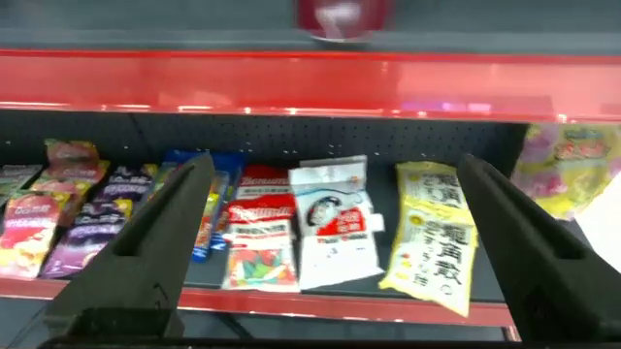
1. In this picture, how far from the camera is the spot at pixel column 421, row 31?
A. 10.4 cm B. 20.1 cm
B.
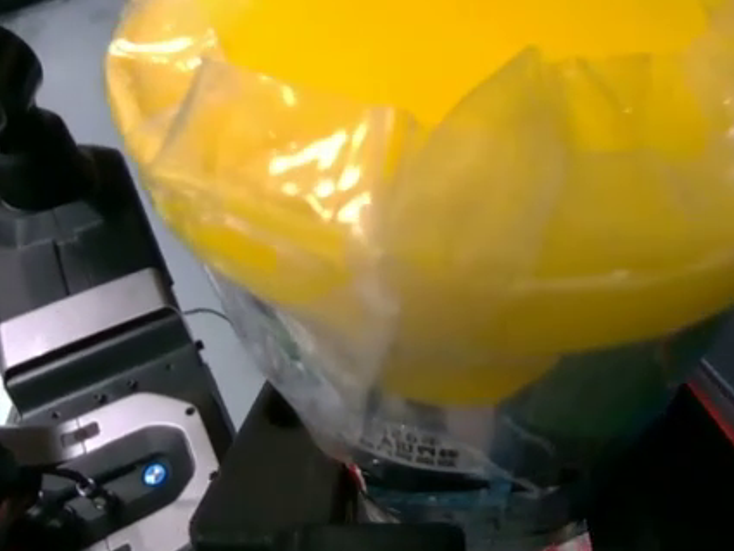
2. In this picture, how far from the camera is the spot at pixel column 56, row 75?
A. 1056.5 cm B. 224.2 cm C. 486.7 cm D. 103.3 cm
B.
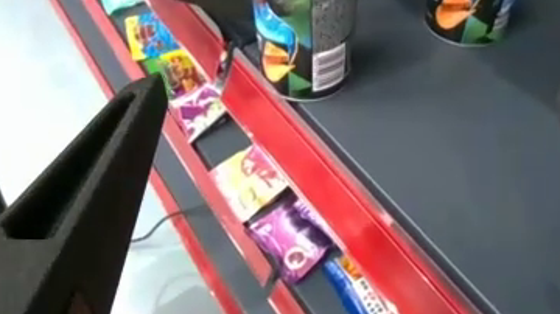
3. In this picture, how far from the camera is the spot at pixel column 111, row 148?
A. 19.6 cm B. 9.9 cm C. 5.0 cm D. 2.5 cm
B.
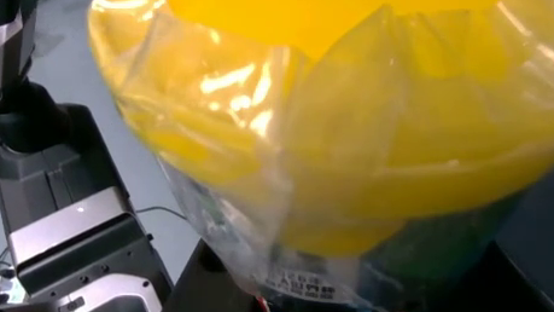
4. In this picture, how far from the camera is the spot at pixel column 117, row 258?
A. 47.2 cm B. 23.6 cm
A.
